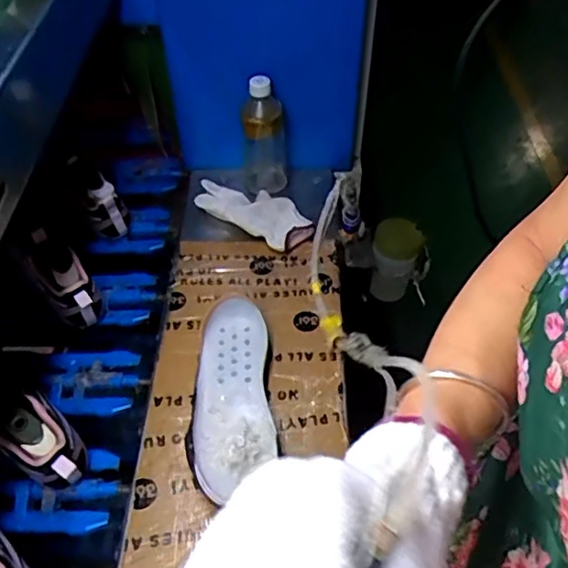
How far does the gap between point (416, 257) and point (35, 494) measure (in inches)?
23.85

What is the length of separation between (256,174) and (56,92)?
30.4cm

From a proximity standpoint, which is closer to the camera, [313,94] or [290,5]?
[290,5]

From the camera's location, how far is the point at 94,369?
0.757m

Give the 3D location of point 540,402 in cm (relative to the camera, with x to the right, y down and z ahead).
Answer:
(11.5, 5.3, 26.4)

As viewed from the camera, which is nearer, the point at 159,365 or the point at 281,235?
the point at 159,365

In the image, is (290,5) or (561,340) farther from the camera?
(290,5)

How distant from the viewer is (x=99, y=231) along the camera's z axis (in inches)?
34.63

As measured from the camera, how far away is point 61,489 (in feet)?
2.136

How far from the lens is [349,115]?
105.2 cm

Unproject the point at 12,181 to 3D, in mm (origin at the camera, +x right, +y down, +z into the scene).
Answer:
(-356, -134, 770)

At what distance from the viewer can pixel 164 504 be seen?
0.620 meters

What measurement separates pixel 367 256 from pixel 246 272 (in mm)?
202

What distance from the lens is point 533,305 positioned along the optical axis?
289mm

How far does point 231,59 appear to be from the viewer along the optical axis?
759 millimetres

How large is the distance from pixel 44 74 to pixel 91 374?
14.34 inches

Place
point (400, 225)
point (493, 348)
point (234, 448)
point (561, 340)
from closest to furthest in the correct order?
point (561, 340)
point (493, 348)
point (234, 448)
point (400, 225)

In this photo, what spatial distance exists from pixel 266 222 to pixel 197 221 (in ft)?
0.378

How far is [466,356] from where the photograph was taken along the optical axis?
1.097 feet

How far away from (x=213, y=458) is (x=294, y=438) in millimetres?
97

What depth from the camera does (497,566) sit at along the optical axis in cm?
33.7

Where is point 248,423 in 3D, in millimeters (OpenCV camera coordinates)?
(-40, 157, 661)

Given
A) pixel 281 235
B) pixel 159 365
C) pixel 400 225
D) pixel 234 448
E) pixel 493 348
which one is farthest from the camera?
pixel 400 225
